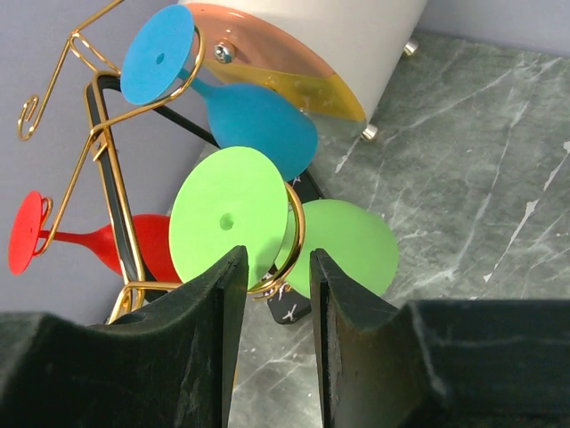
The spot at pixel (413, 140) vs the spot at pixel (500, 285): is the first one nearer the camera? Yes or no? no
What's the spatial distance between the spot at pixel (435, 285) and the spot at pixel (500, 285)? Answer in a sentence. I get 6.3 cm.
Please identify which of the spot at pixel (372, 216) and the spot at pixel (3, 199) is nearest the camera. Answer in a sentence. It's the spot at pixel (372, 216).
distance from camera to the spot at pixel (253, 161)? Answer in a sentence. It's about 16.9 cm away.
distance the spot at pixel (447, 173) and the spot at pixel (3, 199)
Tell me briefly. About 60.9 cm.
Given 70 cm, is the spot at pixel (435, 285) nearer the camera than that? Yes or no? yes
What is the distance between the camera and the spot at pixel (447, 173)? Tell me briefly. About 40.8 cm.
